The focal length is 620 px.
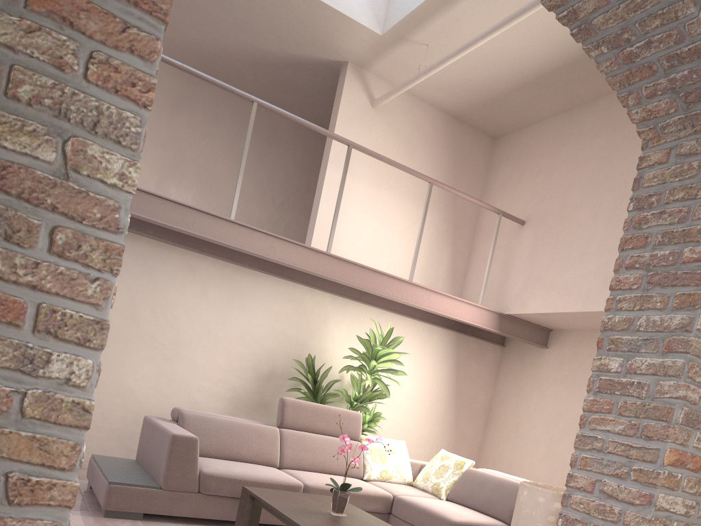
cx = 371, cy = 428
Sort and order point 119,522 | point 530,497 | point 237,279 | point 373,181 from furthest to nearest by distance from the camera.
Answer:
1. point 373,181
2. point 237,279
3. point 119,522
4. point 530,497

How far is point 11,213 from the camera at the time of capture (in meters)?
1.08

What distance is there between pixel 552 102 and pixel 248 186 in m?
3.54

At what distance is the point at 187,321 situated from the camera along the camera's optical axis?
5537 millimetres

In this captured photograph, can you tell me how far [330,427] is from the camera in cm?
533

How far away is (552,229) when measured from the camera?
602 centimetres

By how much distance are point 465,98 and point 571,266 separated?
2.11 m

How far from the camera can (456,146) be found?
6.78m

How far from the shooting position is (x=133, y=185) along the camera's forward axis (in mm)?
1174

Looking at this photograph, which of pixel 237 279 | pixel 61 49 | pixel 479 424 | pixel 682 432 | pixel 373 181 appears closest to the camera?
pixel 61 49

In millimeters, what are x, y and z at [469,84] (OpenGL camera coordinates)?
(952, 3329, -6003)

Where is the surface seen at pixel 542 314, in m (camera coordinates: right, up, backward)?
(1.66, 1.11, -6.04)

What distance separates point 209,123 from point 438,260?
3.08 meters

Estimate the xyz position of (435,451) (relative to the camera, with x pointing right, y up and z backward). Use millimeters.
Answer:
(734, -253, -7099)

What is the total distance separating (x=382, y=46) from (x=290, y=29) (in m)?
0.87

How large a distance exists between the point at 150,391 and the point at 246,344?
0.97 metres

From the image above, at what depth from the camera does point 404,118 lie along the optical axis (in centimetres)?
643

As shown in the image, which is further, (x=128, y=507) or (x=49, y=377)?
(x=128, y=507)

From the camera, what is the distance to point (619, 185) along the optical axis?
5.40m

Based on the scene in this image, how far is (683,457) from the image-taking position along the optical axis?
2139 millimetres

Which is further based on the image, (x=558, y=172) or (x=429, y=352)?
(x=429, y=352)

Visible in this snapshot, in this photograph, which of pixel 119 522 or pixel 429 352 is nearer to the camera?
pixel 119 522

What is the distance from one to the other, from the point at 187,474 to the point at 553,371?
4.16 metres
